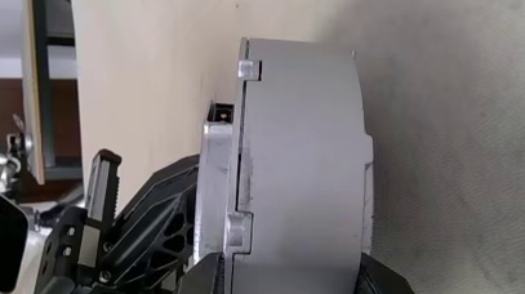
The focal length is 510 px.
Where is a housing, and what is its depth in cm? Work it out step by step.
Location: (299, 208)
Edge pixels: (226, 214), (371, 223)
Span in pixels = √((371 - 226)² + (223 - 214)²) = 145 px
Real span ≈ 2.6 cm
Depth = focal length × real span / span in pixels = 510 × 2.6 / 145 = 9.1 cm
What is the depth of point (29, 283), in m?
0.213
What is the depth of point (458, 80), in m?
0.119
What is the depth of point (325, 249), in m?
0.090
